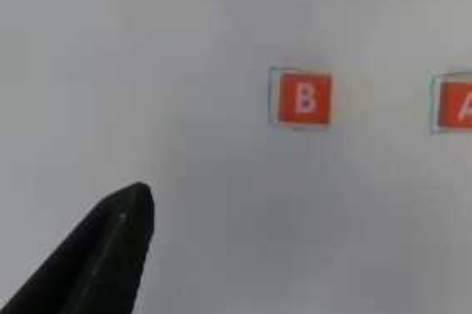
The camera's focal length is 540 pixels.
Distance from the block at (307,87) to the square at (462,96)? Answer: Just about 10.4cm.
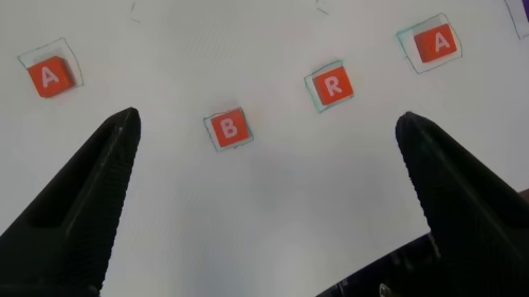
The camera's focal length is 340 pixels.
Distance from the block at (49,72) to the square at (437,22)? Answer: Just about 38.8cm.
